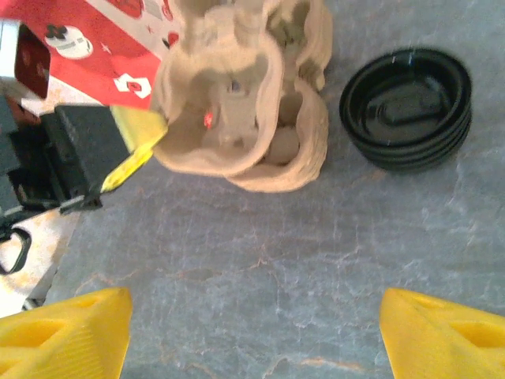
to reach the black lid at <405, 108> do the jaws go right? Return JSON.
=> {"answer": true}
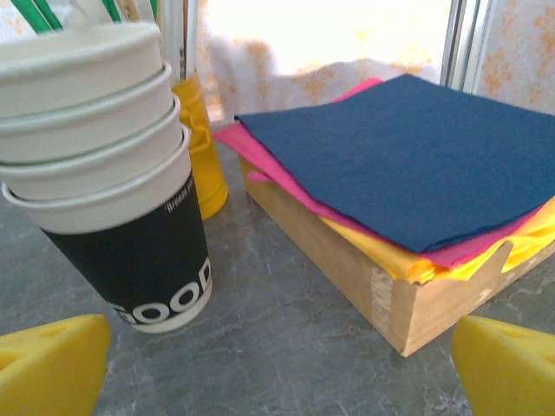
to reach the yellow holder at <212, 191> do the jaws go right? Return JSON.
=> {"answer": false}
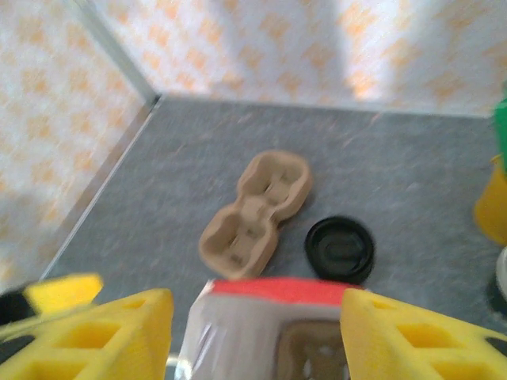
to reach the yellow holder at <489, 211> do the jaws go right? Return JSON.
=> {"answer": true}
